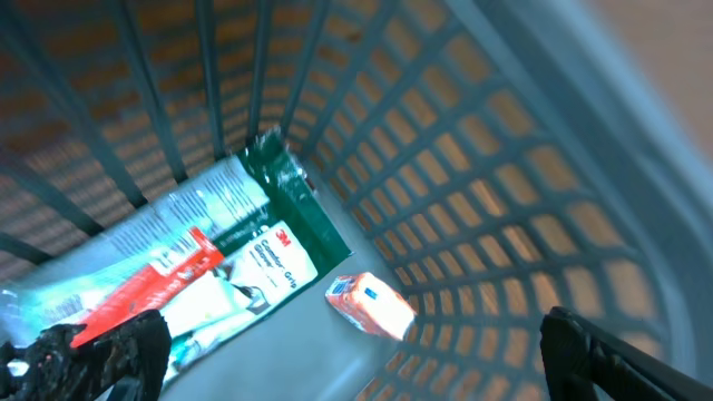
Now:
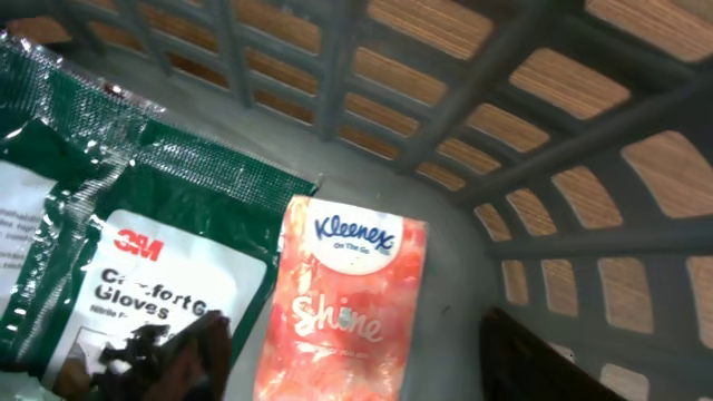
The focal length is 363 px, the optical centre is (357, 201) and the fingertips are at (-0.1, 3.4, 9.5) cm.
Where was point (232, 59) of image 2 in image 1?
[357, 197]
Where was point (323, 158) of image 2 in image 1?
[360, 244]
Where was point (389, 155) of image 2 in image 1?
[388, 257]
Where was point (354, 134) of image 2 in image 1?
[380, 243]
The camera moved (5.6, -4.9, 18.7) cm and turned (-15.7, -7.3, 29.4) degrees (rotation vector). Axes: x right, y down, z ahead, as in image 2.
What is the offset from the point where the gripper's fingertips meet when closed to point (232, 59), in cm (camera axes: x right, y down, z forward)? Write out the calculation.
In image 1: (357, 197)
Lens distortion: small
Corrected for the turn = (357, 197) rotated by (15.7, 7.3, -29.4) degrees = (375, 87)
Shift in x = 375 - 232 = 143 px
Pixels from centre = 375 - 357 = 18 px
Depth = (focal length * move right - pixels from centre * move ahead) / shift = (363 * 5.6 - 18 * 18.7) / 143 = (2032.8 - 336.6) / 143 = 1696.2 / 143 = 11.9 cm
Right of the camera = (x - centre x) * depth / focal length = (232 - 357) * 11.9 / 363 = -4.1 cm
Down from the camera = (y - centre y) * depth / focal length = (59 - 201) * 11.9 / 363 = -4.7 cm
From the fingertips = (right, down, depth) - fingertips = (-4.1, -4.7, 11.9) - (-0.1, 3.4, 9.5) = (-4.0, -8.1, 2.4) cm
Between the fingers? no
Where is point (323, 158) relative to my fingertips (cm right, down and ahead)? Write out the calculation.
In image 1: (360, 244)
Lens distortion: small
Corrected for the turn = (360, 244) rotated by (15.7, 7.3, -29.4) degrees = (401, 129)
Shift in x = 401 - 323 = 78 px
Pixels from centre = 401 - 357 = 44 px
Depth = (focal length * move right - pixels from centre * move ahead) / shift = (363 * 5.6 - 44 * 18.7) / 78 = (2032.8 - 822.8) / 78 = 1210 / 78 = 15.5 cm
Right of the camera = (x - centre x) * depth / focal length = (323 - 357) * 15.5 / 363 = -1.5 cm
Down from the camera = (y - centre y) * depth / focal length = (158 - 201) * 15.5 / 363 = -1.8 cm
From the fingertips = (right, down, depth) - fingertips = (-1.5, -1.8, 15.5) - (-0.1, 3.4, 9.5) = (-1.4, -5.2, 6.0) cm
Between the fingers? no
